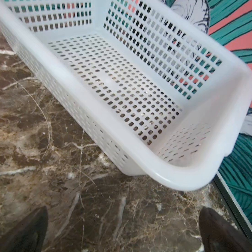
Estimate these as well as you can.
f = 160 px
> How far ahead along the tool axis is the basket located at column 173, row 175 from the TCP?
1.8 centimetres.
> Where do I need to move, side to side and up and down, to be pointing at the basket located at column 173, row 175?
Right 3.4 centimetres; up 1.3 centimetres.
